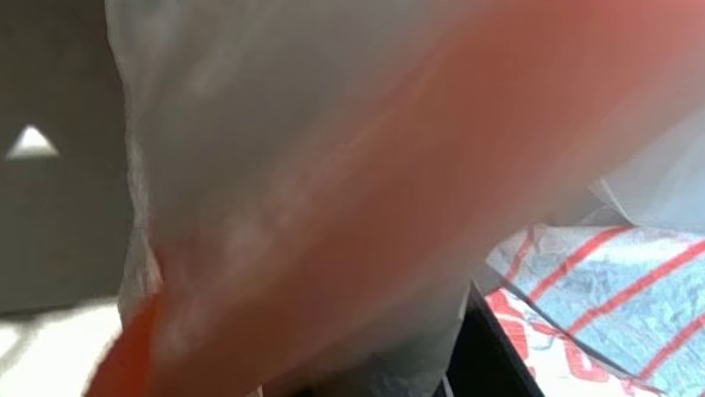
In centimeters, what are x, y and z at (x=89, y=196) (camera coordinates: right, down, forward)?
(-13.5, -0.1, 38.8)

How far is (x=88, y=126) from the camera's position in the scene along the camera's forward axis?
0.371 m

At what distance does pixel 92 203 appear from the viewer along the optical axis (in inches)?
15.39

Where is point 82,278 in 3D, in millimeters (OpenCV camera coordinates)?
(-145, 43, 404)

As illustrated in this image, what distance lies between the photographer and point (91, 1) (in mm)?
347

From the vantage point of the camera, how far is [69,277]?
15.77 inches

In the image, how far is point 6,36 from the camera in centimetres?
33.7

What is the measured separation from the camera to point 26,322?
0.401m

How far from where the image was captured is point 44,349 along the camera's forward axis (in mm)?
413

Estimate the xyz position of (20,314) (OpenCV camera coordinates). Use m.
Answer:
(-0.178, 0.062, 0.398)

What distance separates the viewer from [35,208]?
14.91 inches

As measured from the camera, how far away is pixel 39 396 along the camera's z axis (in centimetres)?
42.4
